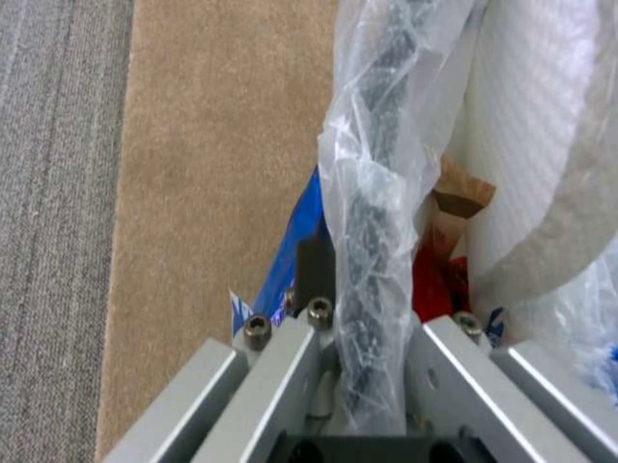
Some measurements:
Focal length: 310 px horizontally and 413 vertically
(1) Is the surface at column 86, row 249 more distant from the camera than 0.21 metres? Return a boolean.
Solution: true
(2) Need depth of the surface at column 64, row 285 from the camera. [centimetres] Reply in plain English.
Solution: The estimated depth of the surface at column 64, row 285 from the camera is 40.1 centimetres.
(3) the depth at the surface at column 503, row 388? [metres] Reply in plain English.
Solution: The surface at column 503, row 388 sits 0.070 metres from the camera.
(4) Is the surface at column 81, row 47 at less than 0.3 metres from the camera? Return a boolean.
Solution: false
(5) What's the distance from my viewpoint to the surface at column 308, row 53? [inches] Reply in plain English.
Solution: The distance from the camera to the surface at column 308, row 53 is 22.4 inches.
